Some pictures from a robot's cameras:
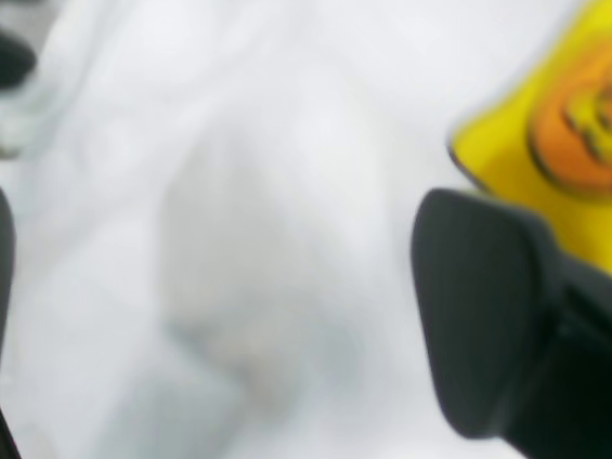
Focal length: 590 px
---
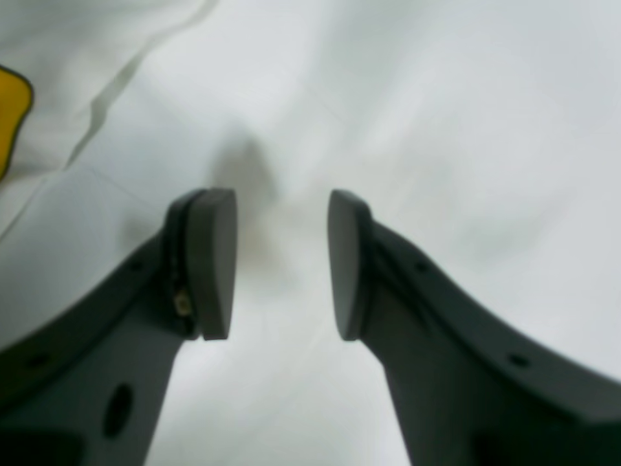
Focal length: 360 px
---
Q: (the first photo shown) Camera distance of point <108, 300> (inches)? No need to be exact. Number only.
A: 10
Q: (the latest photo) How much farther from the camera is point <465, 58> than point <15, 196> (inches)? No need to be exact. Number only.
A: 2
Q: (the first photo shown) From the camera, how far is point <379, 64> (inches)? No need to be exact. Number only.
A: 11
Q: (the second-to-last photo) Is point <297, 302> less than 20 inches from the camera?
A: Yep
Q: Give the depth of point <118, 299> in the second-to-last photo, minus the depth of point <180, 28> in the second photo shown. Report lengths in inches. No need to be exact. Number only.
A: 4
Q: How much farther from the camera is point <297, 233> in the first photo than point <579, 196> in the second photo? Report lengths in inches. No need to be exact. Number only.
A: 2
